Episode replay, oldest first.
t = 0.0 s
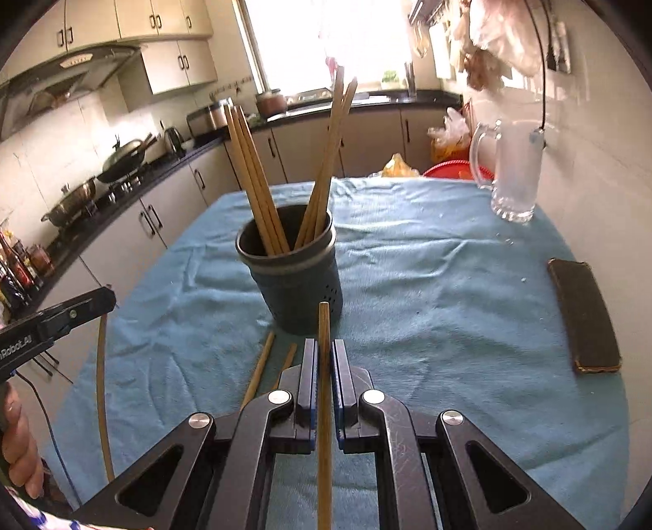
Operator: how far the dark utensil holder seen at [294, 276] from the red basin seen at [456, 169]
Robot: 32.4 in.
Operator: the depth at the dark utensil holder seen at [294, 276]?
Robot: 7.5 in.
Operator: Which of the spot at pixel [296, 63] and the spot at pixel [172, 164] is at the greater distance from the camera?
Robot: The spot at pixel [296, 63].
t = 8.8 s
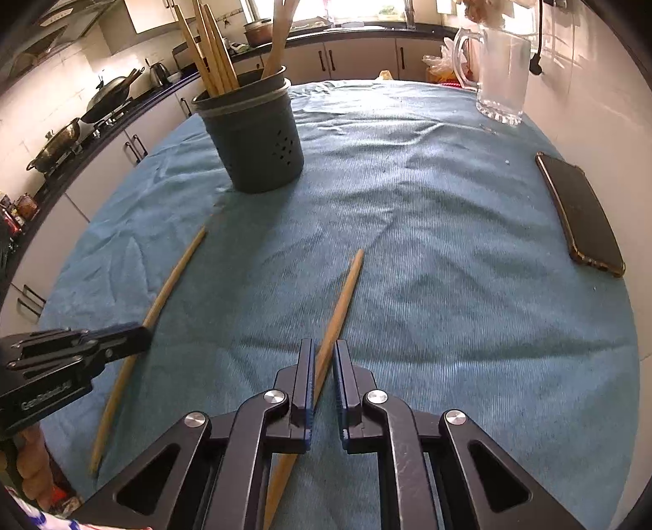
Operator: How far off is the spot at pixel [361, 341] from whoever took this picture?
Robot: 5.2 in.
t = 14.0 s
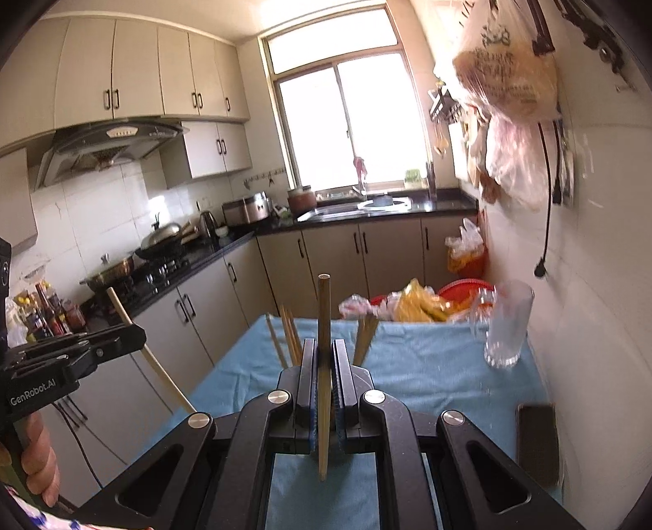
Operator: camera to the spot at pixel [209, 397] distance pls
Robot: 17.5 in.
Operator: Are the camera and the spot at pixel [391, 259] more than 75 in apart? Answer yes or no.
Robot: No.
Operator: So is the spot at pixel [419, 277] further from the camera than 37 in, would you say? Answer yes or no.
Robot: Yes.
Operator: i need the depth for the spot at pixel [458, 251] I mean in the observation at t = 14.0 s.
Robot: 44.4 in.
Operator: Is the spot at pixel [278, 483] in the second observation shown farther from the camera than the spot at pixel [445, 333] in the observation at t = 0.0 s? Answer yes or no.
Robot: No.
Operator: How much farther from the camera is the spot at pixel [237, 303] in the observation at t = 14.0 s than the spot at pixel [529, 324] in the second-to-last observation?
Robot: 55.2 in.
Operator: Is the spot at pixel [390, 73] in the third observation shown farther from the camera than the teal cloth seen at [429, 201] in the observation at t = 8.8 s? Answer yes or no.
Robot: Yes.
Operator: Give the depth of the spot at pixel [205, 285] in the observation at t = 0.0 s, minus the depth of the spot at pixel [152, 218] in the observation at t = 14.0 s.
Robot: -44.0 in.
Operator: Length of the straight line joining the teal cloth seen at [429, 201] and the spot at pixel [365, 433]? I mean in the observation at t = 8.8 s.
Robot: 6.8 in.
